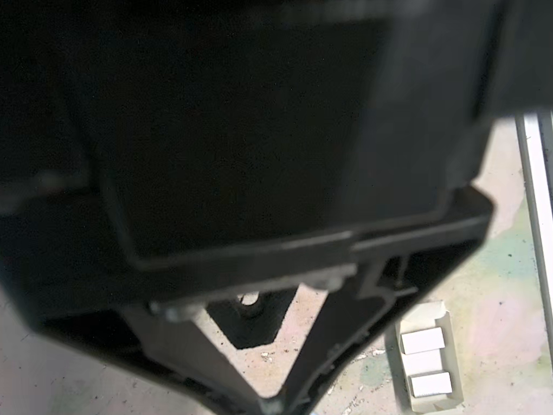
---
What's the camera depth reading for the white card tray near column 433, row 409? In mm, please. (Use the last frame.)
roughly 216 millimetres
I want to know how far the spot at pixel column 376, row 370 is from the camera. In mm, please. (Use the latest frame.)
roughly 229 millimetres
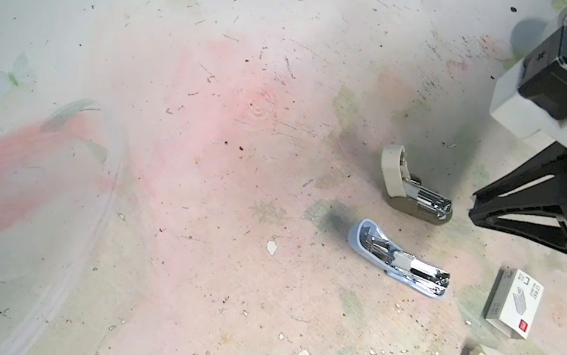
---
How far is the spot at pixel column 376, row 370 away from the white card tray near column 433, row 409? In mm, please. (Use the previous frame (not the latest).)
roughly 42 millimetres
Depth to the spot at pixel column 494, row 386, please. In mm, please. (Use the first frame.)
roughly 223 millimetres
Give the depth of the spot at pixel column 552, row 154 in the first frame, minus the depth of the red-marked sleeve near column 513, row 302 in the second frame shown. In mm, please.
-120 millimetres
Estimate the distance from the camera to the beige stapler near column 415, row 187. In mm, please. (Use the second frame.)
roughly 388 millimetres
